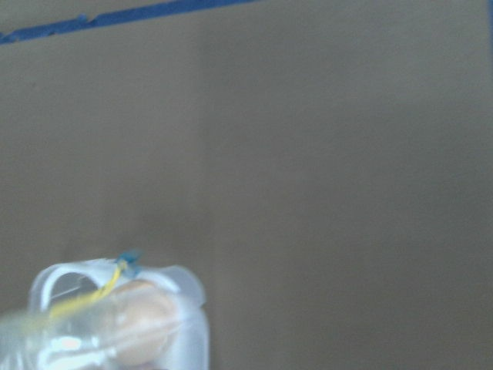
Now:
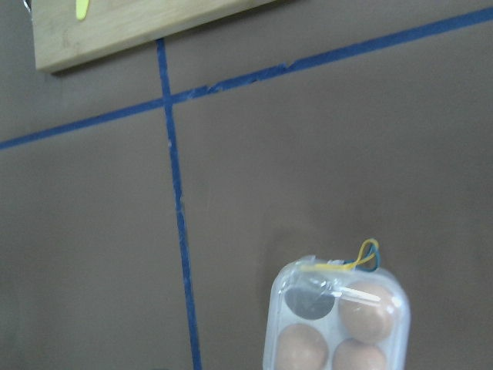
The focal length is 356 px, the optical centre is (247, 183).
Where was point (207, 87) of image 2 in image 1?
[2, 35]
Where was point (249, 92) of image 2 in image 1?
[46, 47]
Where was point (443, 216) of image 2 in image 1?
[228, 220]
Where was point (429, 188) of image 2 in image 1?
[218, 185]
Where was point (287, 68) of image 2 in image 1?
[89, 22]
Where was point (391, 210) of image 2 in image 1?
[175, 206]
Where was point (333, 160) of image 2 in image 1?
[122, 139]
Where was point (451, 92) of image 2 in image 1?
[254, 72]
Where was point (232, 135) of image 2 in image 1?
[21, 96]
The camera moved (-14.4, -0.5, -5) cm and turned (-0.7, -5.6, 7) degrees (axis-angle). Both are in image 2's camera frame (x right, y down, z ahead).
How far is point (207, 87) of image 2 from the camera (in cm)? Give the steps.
In image 1: (2, 35)
Lens distortion: small
With the camera's turn undone = (2, 35) rotated by (0.7, 5.6, -7) degrees = (34, 66)
Shift in x = 34 - 207 = -173 px
Pixels from centre = 34 - 247 = -213 px
Depth = (focal length * move right - pixels from centre * move ahead) / shift = (356 * (-14.4) - (-213) * (-5)) / (-173) = (-5126.4 - 1065) / (-173) = -6191.4 / (-173) = 35.8 cm
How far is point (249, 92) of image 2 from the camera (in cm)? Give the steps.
In image 1: (46, 47)
Lens distortion: small
With the camera's turn undone = (46, 47) rotated by (0.7, 5.6, -7) degrees = (75, 71)
Shift in x = 75 - 249 = -174 px
Pixels from centre = 75 - 247 = -172 px
Depth = (focal length * move right - pixels from centre * move ahead) / shift = (356 * (-14.4) - (-172) * (-5)) / (-174) = (-5126.4 - 860) / (-174) = -5986.4 / (-174) = 34.4 cm
